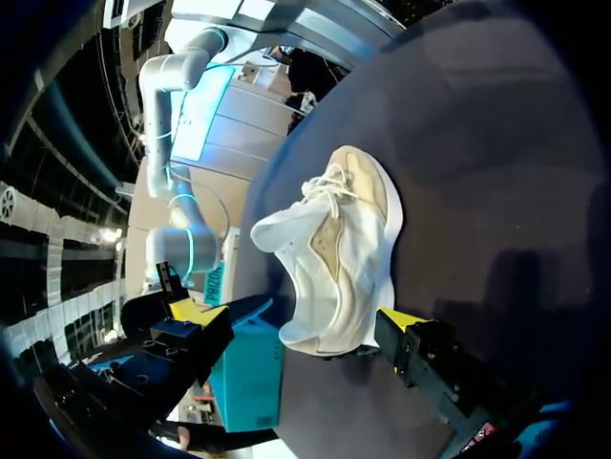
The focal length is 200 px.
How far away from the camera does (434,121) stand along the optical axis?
0.195 meters

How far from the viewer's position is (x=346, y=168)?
25.4 cm

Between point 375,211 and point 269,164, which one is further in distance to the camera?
point 269,164

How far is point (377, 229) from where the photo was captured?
0.212m

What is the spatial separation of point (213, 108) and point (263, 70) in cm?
166.3

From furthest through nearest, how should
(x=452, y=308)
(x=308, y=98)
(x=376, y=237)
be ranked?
(x=308, y=98), (x=376, y=237), (x=452, y=308)

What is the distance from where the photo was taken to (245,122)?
7.544 feet

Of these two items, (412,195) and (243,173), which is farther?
(243,173)

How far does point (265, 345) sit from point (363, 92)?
0.592 m

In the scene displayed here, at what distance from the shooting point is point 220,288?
5.441 feet

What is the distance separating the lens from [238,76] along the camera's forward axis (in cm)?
233.7

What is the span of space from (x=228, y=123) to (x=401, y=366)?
2767mm

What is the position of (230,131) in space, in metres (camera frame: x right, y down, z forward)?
(-0.927, -1.297, 2.198)

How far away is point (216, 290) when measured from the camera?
1.640 metres

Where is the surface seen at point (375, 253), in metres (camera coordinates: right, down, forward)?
(0.076, 0.021, 0.203)

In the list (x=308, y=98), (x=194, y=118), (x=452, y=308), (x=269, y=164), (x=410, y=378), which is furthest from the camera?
(x=308, y=98)

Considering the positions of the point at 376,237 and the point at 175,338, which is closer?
the point at 175,338

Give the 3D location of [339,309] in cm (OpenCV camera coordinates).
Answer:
(3.3, 7.0, 17.7)

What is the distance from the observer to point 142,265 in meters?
1.738

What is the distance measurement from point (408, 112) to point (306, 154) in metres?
0.316

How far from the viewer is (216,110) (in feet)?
5.151

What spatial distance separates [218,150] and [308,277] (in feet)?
7.619

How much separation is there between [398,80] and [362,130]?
0.127 m
